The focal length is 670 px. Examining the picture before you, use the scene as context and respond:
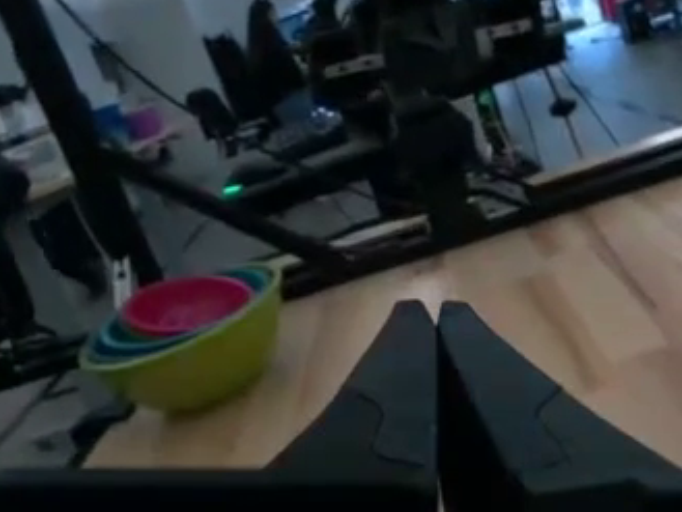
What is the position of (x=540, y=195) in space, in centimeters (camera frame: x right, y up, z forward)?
(22.4, 6.8, 74.9)

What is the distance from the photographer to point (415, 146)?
70.8 cm

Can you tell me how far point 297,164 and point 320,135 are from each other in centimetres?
8.3

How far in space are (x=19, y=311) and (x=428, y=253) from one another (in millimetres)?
518

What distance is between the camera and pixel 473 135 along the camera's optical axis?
72.2 centimetres

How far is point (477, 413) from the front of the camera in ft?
0.24

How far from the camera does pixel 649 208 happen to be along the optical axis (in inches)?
25.67

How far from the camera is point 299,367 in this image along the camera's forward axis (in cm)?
61.0

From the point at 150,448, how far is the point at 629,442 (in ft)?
1.83

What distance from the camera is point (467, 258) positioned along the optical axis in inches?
27.69

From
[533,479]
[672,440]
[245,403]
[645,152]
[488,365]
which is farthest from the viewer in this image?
[645,152]

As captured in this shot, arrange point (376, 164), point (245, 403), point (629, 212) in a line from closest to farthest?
1. point (245, 403)
2. point (629, 212)
3. point (376, 164)

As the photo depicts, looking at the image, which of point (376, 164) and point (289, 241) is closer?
point (289, 241)

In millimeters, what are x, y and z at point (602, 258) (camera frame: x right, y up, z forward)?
(231, -1, 589)

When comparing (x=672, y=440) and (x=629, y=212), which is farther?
(x=629, y=212)

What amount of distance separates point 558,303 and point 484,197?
10.31 inches

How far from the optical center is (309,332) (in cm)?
67.3

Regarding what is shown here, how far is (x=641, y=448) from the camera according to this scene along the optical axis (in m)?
0.06

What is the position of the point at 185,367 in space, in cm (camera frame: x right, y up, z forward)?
(-12.1, -8.7, 53.8)

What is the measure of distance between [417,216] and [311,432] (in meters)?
0.79

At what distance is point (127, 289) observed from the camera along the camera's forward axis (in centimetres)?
76.2

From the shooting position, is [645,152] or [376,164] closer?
[645,152]
